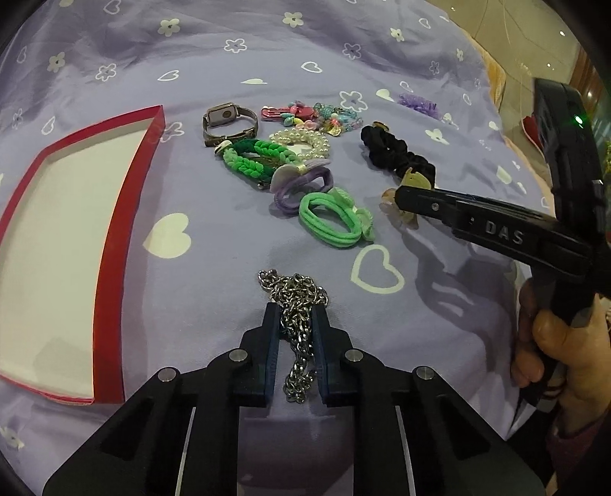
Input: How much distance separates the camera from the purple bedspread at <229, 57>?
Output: The purple bedspread at <229, 57> has a depth from the camera of 0.293 m.
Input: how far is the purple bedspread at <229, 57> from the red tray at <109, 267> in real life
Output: The vector from the red tray at <109, 267> to the purple bedspread at <229, 57> has a length of 0.389 m.
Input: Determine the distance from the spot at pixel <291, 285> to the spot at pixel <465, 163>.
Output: The spot at pixel <291, 285> and the spot at pixel <465, 163> sit about 0.318 m from each other.
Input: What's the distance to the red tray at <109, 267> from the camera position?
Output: Along the camera's viewing axis, the red tray at <109, 267> is 0.106 m out.
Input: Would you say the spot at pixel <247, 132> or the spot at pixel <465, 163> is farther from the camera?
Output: Ranking the spot at pixel <247, 132> and the spot at pixel <465, 163> by depth, the farther comes out as the spot at pixel <465, 163>.
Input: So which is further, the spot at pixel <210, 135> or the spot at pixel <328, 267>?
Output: Comparing how far the spot at pixel <210, 135> and the spot at pixel <328, 267> are from the camera, the farther is the spot at pixel <210, 135>.
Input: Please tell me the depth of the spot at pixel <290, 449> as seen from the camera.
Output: From the viewpoint of this photo, the spot at pixel <290, 449> is 0.082 m away.
